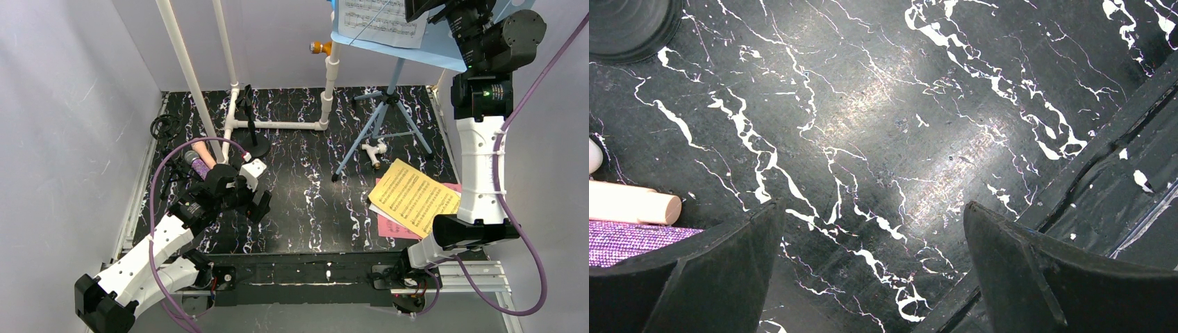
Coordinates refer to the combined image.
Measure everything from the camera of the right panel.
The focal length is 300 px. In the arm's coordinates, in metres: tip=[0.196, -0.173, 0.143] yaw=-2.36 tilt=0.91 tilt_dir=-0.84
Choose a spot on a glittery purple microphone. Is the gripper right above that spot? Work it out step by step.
Glittery purple microphone: at (631, 239)
Spot straight below the gripper: (864, 193)
Offset right in the image ≈ -0.175 m
Offset up in the image ≈ -0.033 m
Image right, in the arm's axes = (cos(yaw), sin(yaw)) = (cos(-2.36), sin(-2.36)) = (-0.710, -0.704)
Image up, in the arm's axes = (-sin(yaw), cos(yaw)) = (0.704, -0.710)
Move = offset right × image right + offset up × image up = -0.175 × (-0.710, -0.704) + (-0.033) × (0.704, -0.710) = (0.101, 0.147) m
New position = tip + move = (0.196, -0.173) + (0.101, 0.147) = (0.297, -0.026) m
Length of the move = √(0.101² + 0.147²) = 0.178 m
Lined up (within 0.02 m)? 0.178 ≥ 0.02, so no
